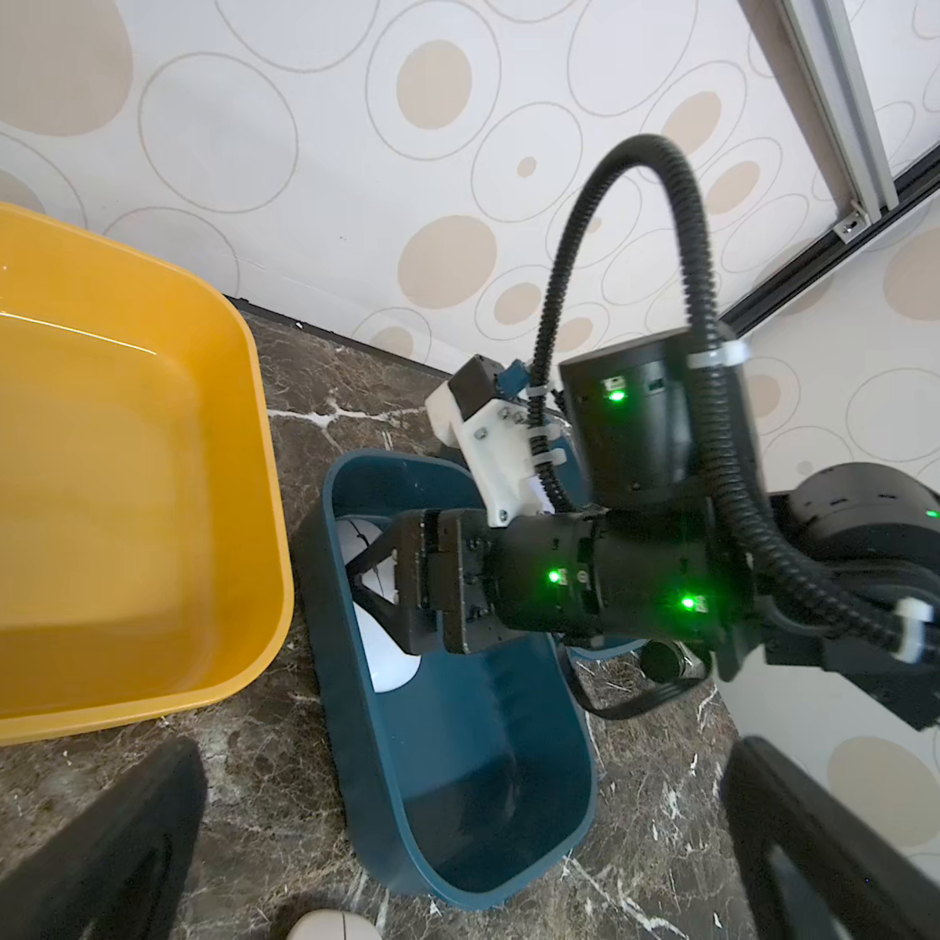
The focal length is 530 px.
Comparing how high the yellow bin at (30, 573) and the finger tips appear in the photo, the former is higher.
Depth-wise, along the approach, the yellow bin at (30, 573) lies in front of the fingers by 14 cm.
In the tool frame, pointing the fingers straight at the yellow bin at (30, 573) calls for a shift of 20 cm to the left and 6 cm down.
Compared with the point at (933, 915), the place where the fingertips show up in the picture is higher.
